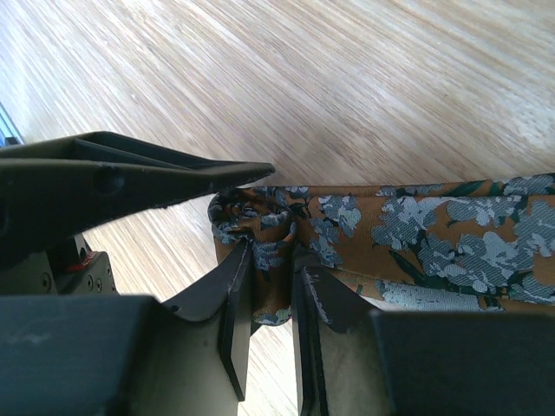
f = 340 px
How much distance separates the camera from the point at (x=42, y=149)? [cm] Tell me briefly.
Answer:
The point at (x=42, y=149) lies at roughly 10.6cm from the camera.
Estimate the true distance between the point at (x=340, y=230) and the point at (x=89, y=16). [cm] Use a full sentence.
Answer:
In the real scene, the point at (x=340, y=230) and the point at (x=89, y=16) are separated by 24.8cm, point to point.
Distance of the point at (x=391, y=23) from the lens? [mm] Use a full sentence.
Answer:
The camera sees the point at (x=391, y=23) at a depth of 113mm.
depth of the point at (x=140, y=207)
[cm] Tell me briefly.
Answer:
The point at (x=140, y=207) appears at a camera distance of 10.4cm.
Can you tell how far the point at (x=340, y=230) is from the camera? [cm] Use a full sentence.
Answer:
Looking through the camera, the point at (x=340, y=230) is about 13.7cm away.
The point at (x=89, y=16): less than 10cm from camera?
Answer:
no
